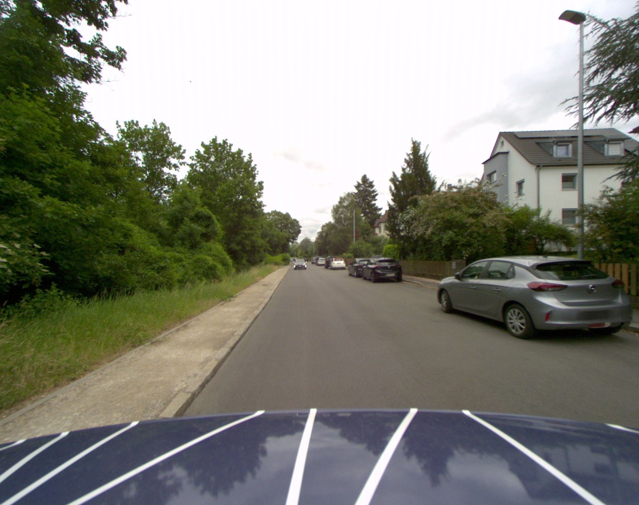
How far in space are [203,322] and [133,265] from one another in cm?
410

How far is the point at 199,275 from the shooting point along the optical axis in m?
16.7

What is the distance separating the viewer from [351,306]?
9658 millimetres

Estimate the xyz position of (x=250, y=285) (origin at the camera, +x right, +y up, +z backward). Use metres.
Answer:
(-3.80, -1.78, -16.01)

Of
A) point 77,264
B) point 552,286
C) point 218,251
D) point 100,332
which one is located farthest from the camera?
point 218,251

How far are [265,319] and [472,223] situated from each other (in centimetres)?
1104

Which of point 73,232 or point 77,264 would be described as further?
point 77,264

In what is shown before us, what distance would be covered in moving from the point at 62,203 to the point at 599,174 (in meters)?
32.7

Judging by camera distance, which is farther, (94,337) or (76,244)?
(76,244)

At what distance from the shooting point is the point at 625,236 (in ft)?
23.9

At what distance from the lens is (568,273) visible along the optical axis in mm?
5170

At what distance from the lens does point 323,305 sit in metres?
10.1

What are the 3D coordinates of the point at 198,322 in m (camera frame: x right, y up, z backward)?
(-3.09, -1.77, -7.45)

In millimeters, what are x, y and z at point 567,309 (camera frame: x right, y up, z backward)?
(3855, -898, -4688)

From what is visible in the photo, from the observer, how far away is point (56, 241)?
21.4 feet

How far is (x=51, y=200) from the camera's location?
6.85m

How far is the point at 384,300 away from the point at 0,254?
9859 mm

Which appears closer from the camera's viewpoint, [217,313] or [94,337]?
[94,337]

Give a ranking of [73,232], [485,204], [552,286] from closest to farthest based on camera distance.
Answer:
[552,286] < [73,232] < [485,204]

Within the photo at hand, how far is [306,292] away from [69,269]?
9.26 m

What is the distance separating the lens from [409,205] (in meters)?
20.2

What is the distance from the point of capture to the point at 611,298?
4.77 metres

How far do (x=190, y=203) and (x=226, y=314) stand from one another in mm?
13673
